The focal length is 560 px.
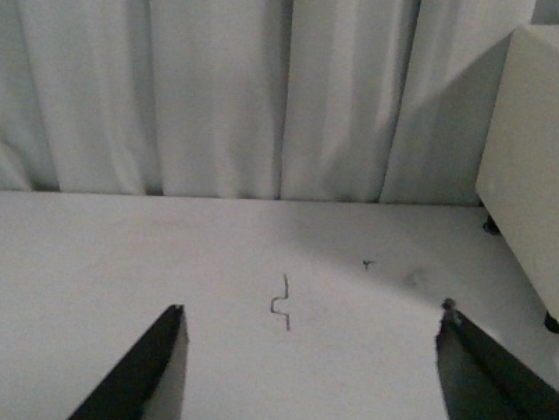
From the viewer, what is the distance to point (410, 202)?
60.8cm

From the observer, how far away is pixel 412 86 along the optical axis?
522 mm

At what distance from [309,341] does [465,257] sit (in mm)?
188

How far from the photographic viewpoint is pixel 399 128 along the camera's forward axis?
1.802 feet

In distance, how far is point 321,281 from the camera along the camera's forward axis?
0.50 meters

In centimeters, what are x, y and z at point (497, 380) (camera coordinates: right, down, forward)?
(3.1, 2.4, 8.1)

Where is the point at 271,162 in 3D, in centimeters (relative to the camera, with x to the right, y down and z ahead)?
(-0.8, -5.0, 58.1)

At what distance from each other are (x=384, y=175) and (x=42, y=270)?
1.151 ft

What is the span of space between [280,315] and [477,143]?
268 millimetres

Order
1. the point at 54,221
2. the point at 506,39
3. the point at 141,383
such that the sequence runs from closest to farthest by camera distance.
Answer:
the point at 141,383 → the point at 506,39 → the point at 54,221

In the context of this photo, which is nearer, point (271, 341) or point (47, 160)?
point (271, 341)

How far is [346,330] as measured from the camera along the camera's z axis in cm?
45.1

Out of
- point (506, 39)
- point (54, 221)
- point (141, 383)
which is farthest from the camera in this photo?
point (54, 221)

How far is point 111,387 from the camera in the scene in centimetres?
7.6

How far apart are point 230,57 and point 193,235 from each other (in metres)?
0.17

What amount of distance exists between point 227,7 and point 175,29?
0.05 metres

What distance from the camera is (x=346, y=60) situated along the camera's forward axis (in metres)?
0.51

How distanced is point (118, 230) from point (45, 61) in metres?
0.17

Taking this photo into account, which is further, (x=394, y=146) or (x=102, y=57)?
(x=394, y=146)

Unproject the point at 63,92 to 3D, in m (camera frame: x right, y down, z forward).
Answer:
(-0.209, -0.113, 0.521)

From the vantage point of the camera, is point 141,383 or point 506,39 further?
point 506,39

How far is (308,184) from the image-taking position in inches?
23.41

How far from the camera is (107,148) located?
1.837ft
